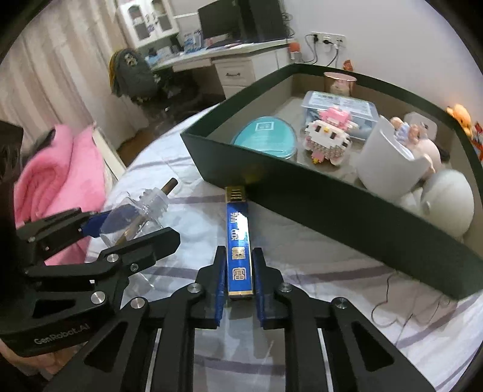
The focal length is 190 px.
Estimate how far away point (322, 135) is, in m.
0.14
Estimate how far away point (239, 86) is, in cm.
97.0
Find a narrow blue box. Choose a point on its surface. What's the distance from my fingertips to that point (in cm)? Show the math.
Where the fingertips would meet: pixel (239, 258), depth ~ 12.9 cm
Narrow blue box: pixel (238, 253), depth ~ 10.9 cm
Ahead = object depth - fingertip depth = 10.9 - 12.9 = -2.0 cm
Right of the fingertips ~ -0.1 cm
Down from the fingertips ~ -0.9 cm
Total distance = sqrt(ahead**2 + right**2 + down**2) = sqrt((-2.0)**2 + (-0.1)**2 + (-0.9)**2) = 2.2 cm
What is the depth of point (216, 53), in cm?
83.7
